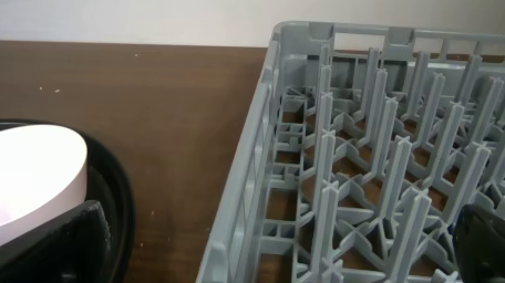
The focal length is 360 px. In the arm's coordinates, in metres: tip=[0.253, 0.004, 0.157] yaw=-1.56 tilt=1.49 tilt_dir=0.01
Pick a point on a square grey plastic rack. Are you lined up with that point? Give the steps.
Square grey plastic rack: pixel (484, 108)
Where the gripper would land, going straight down: below the image
Gap right in the image ≈ 0.225 m
Gap up in the image ≈ 0.262 m
Image right, in the arm's axes = (cos(yaw), sin(yaw)) = (cos(-1.56), sin(-1.56)) = (0.011, -1.000)
Image up, in the arm's axes = (-sin(yaw), cos(yaw)) = (1.000, 0.011)
Move = gap right × image right + gap up × image up = 0.225 × (0.011, -1.000) + 0.262 × (1.000, 0.011) = (0.264, -0.222) m
Goal = tip + move = (0.253, 0.004) + (0.264, -0.222) = (0.517, -0.218) m
Distance to move = √(0.264² + (-0.222)²) = 0.345 m
Lined up (within 0.02 m)? 0.345 ≥ 0.02, so no
